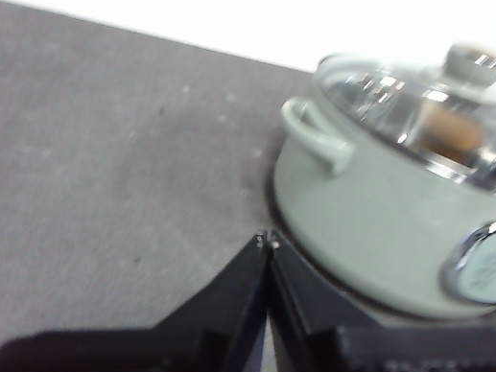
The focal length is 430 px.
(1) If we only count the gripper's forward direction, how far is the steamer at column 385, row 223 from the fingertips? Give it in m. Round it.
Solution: 0.16 metres in the pointing direction.
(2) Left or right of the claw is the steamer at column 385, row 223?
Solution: Hmm, right.
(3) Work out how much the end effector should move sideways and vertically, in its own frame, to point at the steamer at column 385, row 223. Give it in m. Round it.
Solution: Go 0.08 metres to the right and 0.08 metres down.
